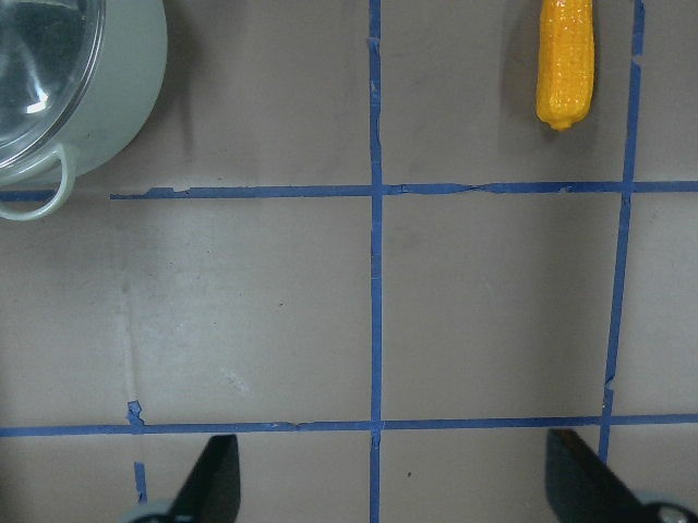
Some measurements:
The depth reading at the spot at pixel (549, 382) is 508 mm.
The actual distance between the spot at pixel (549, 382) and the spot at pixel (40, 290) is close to 507 mm.
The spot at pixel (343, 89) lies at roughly 454 mm from the camera.
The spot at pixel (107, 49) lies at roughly 327 mm from the camera.
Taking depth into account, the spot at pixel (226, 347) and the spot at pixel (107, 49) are 282 mm apart.
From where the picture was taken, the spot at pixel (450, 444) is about 518 mm away.
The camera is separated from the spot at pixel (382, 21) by 444 mm.
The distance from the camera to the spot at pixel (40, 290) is 482 mm.
